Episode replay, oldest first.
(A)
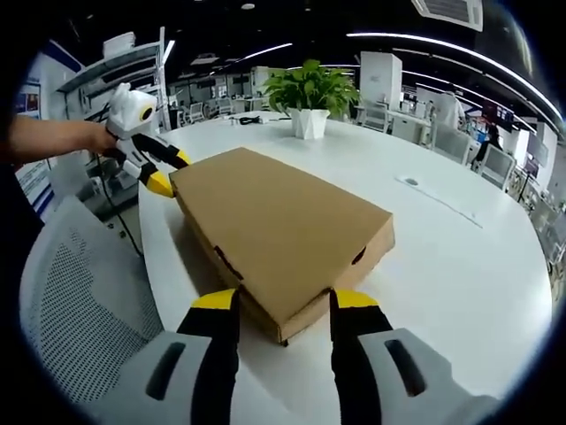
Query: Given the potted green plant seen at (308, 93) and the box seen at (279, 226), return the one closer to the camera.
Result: The box, it seems.
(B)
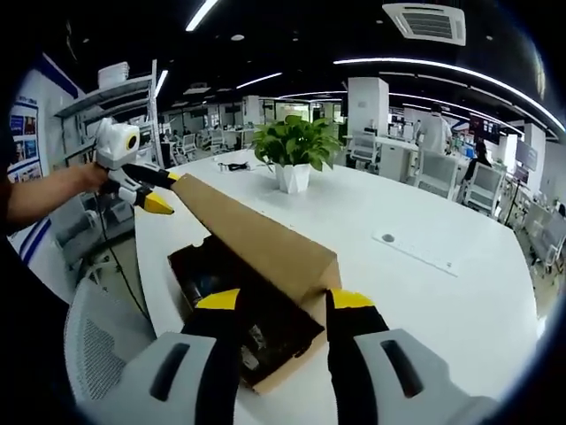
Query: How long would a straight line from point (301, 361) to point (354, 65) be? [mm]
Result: Roughly 5586 millimeters.
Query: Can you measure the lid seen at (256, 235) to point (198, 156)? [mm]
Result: 5658 millimeters or so.
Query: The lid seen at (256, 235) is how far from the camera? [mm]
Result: Around 146 millimeters.
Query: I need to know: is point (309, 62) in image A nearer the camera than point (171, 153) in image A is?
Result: No
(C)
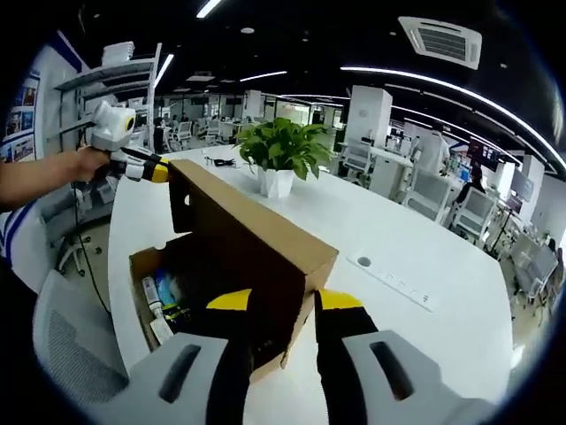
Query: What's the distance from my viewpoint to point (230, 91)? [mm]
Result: Looks like 5875 millimeters.
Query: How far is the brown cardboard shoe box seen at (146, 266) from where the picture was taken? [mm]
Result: About 297 millimeters from the camera.
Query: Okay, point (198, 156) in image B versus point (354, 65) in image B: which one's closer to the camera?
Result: Pretty sure it's point (354, 65) in image B.
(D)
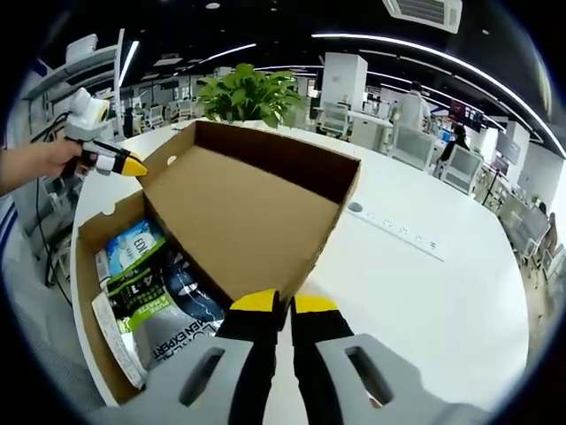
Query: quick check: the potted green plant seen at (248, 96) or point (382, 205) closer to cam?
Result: Should be point (382, 205).
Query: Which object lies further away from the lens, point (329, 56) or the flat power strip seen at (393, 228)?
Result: It would be point (329, 56).
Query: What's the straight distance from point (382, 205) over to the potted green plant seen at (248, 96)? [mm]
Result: 518 millimeters
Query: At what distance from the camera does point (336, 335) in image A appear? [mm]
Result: Around 70 millimeters.
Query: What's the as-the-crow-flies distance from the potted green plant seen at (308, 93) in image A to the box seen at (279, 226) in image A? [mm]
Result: 564 millimeters or so.
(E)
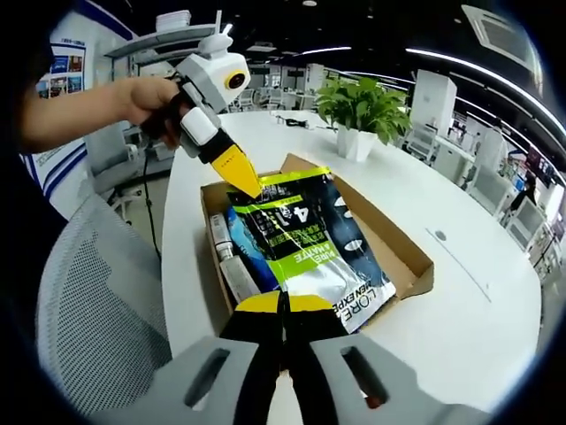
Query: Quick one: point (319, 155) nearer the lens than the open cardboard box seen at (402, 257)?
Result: No
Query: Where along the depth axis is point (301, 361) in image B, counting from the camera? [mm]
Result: The camera is 193 millimeters from point (301, 361) in image B.
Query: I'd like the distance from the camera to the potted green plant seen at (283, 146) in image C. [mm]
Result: About 646 millimeters from the camera.
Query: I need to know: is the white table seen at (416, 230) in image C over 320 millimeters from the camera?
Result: Yes
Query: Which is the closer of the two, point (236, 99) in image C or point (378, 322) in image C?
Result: Point (378, 322) in image C, by the look of it.
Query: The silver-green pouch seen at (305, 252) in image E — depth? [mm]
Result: 154 millimeters, roughly.
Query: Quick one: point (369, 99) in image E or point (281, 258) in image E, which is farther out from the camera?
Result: I think point (369, 99) in image E.
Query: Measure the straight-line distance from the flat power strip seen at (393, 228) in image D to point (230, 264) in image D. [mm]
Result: They're about 350 millimeters apart.
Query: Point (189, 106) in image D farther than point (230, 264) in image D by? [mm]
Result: Around 4316 millimeters deeper.
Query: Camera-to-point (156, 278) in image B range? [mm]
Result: Roughly 367 millimeters from the viewpoint.
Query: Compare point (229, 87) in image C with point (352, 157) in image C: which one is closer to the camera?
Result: I'd say point (352, 157) in image C.
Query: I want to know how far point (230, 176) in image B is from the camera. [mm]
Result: Close to 1046 millimeters.
